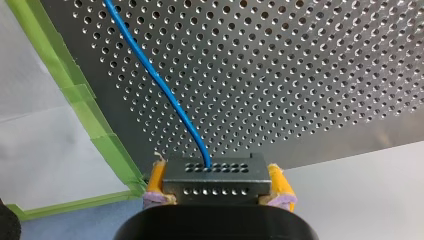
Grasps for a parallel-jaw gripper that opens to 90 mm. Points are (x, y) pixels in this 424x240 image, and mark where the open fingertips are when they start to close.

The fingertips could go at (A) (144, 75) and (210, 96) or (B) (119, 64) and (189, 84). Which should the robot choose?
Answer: A

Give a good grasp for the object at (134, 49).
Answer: [[158, 119], [184, 45]]

